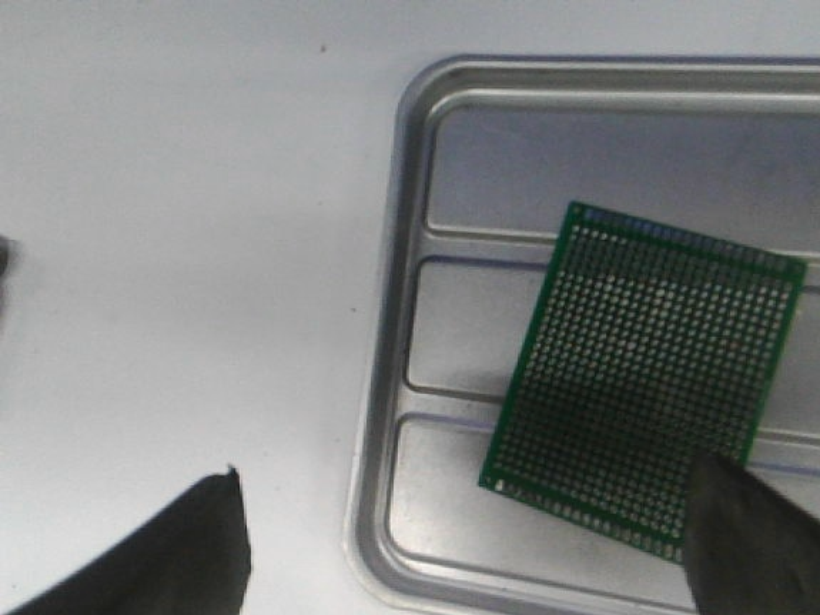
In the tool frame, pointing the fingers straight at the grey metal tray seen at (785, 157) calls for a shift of 8.1cm right and 4.8cm up.
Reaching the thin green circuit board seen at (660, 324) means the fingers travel 5.0cm right, 0.8cm up and 7.2cm forward.
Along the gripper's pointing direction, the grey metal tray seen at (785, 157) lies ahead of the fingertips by 8.6cm.
